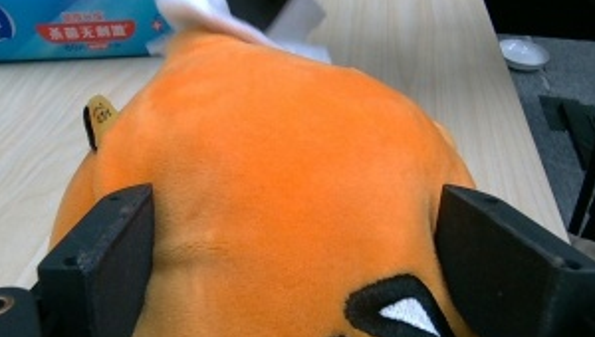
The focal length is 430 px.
1. Along the camera's optical axis, how much farther is the small yellow tag @ (100, 112) than the stitched black-and-white eye @ (405, 316)?
27 mm
2. How far away from the viewer does the spot at pixel (260, 74) sit?
100 mm
3. Need the farther of the spot at pixel (302, 8) and the spot at pixel (197, 250) from the camera.
The spot at pixel (302, 8)
4. does the camera sit more than 90 mm from the spot at pixel (219, 10)
True or false?
True
5. So how far away from us is the spot at pixel (211, 82) in this picture?
99 mm
6. depth check: the spot at pixel (486, 163) beyond the spot at pixel (461, 320)? True or false?
True
